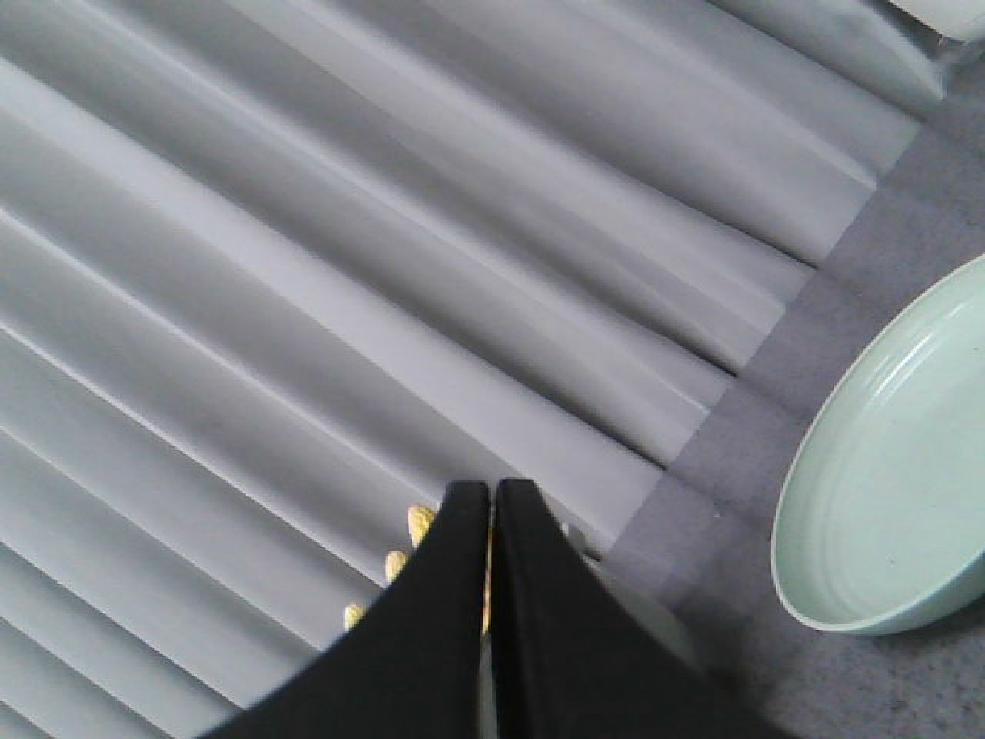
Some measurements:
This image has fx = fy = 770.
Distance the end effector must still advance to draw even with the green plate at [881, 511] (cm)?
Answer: 21.8cm
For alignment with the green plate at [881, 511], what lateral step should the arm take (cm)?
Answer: 19.0cm to the right
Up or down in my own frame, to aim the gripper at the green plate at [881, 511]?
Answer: down
